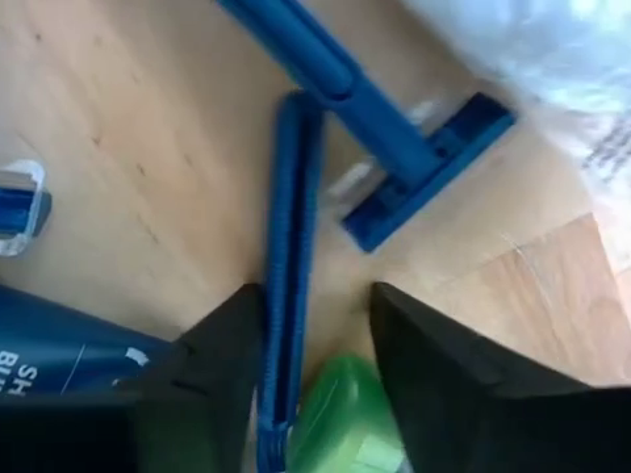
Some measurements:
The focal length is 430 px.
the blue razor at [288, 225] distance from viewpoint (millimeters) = 97
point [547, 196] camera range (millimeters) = 105
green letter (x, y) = No green letter visible.
